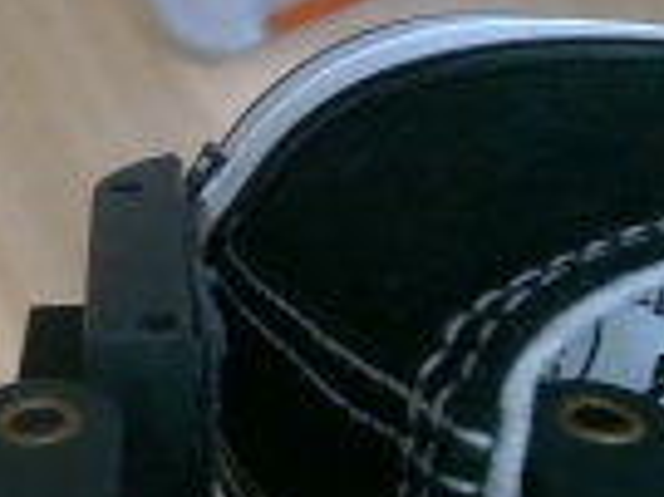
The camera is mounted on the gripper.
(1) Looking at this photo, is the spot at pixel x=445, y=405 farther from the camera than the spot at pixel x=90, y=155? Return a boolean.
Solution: false
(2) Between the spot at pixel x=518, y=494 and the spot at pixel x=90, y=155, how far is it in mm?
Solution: about 280 mm
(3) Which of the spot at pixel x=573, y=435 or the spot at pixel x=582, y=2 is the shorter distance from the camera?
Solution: the spot at pixel x=573, y=435
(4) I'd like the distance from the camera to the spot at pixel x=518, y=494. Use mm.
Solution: about 73 mm
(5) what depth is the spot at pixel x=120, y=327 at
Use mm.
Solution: about 82 mm
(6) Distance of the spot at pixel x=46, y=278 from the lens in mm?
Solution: about 329 mm
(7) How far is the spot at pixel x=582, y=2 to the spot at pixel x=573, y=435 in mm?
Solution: about 341 mm
